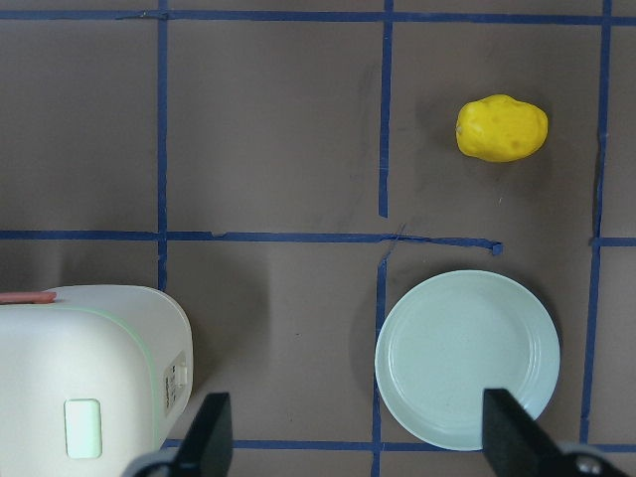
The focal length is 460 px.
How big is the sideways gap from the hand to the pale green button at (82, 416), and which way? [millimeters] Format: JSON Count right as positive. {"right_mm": -184}
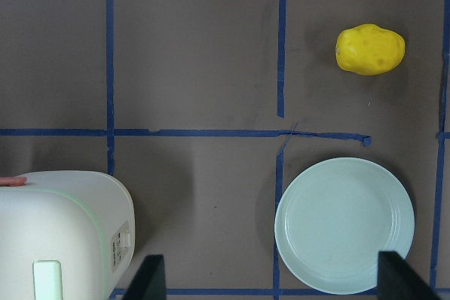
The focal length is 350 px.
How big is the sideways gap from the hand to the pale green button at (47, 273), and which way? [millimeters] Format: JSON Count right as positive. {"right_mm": -195}
